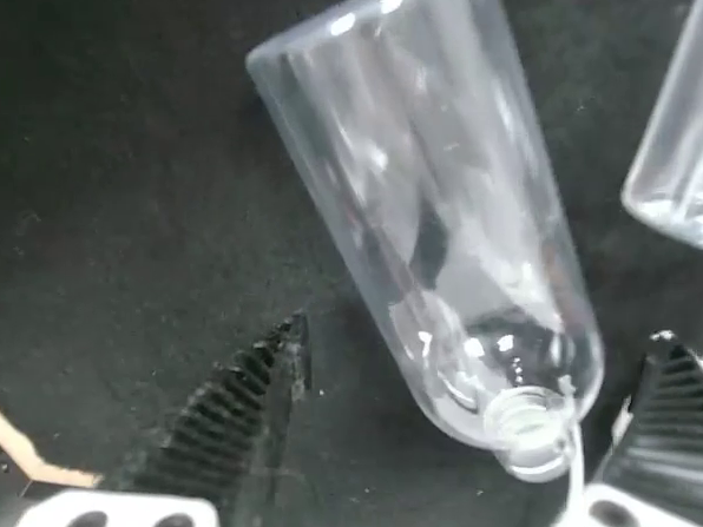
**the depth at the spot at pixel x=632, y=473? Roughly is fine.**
8 cm

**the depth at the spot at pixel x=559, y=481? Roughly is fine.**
17 cm

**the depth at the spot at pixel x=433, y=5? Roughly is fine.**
11 cm

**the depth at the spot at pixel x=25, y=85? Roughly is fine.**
12 cm

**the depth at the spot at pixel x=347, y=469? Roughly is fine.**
17 cm

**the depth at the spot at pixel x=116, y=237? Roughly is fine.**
13 cm

